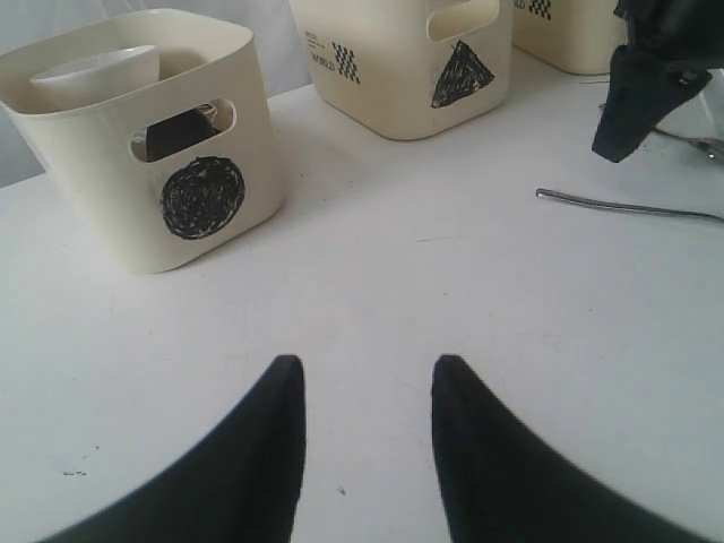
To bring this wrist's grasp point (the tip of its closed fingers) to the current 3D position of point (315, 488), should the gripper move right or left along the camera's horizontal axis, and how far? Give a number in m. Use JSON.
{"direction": "left", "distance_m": 0.023}

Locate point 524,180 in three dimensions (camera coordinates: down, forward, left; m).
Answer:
(-0.055, 0.460, -0.135)

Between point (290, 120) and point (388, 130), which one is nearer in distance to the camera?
point (388, 130)

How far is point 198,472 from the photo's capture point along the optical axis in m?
0.075

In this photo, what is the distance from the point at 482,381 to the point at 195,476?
2.07 inches

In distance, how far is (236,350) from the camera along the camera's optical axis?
356mm

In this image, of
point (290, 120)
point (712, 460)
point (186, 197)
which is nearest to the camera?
point (712, 460)

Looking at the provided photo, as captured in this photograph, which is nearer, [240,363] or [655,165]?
[240,363]

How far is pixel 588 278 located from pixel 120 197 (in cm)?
31.4

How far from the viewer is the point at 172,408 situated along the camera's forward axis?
0.326 m

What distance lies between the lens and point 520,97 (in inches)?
23.17

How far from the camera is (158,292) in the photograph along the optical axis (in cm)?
42.2

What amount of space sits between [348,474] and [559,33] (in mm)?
503

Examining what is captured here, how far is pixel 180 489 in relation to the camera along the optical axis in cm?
7.0

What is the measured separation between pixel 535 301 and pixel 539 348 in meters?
0.040

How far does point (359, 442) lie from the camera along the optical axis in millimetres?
285

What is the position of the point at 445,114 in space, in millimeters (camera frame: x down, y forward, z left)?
(-125, 526, -80)

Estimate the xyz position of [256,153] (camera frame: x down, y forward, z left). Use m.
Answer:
(-0.072, 0.428, 0.080)

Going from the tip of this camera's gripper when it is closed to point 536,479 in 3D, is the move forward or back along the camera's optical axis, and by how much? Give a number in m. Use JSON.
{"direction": "back", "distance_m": 0.047}

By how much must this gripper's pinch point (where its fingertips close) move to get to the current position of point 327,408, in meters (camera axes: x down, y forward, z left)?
(0.057, 0.186, 0.020)

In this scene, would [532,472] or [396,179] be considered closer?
[532,472]

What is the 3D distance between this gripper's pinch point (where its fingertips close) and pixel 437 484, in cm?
16.4

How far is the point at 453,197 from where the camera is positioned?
1.503ft

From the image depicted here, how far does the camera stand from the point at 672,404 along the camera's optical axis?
273 mm

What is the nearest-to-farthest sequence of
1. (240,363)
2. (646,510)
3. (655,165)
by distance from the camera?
(646,510), (240,363), (655,165)

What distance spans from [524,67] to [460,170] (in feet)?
0.782

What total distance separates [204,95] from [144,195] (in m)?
0.080
